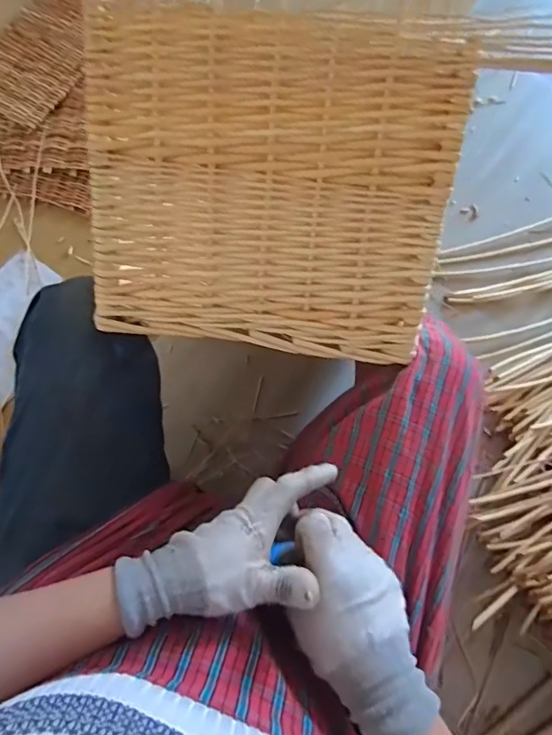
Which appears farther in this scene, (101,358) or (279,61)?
(101,358)

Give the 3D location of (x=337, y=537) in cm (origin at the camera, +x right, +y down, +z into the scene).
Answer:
(5.0, 13.8, 41.7)

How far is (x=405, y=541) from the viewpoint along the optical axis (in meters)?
0.460

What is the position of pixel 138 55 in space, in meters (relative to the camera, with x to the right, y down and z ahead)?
(-0.118, -0.269, 0.410)

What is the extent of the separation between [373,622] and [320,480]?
11.7 centimetres

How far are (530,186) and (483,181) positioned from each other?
3.86 inches

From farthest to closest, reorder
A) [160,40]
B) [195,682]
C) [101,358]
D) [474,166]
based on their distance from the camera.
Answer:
[474,166] > [101,358] > [160,40] > [195,682]

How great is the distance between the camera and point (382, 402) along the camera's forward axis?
1.601 ft

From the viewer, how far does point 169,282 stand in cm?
49.1

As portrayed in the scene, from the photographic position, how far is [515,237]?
99.1cm

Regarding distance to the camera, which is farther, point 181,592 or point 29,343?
point 29,343

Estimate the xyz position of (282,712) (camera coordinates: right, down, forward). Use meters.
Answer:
(0.005, 0.240, 0.367)

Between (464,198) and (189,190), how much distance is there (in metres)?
0.764

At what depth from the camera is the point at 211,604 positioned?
14.88 inches

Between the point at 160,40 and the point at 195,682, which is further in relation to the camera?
the point at 160,40

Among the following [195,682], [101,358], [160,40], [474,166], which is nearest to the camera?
[195,682]

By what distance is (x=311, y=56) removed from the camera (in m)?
0.392

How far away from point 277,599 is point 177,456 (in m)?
0.571

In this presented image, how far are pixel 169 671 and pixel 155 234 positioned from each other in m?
0.358

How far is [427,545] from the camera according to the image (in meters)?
0.460

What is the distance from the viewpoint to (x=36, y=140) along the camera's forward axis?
106.0cm

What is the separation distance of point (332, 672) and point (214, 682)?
0.086 metres

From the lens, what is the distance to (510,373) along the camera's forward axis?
886 millimetres
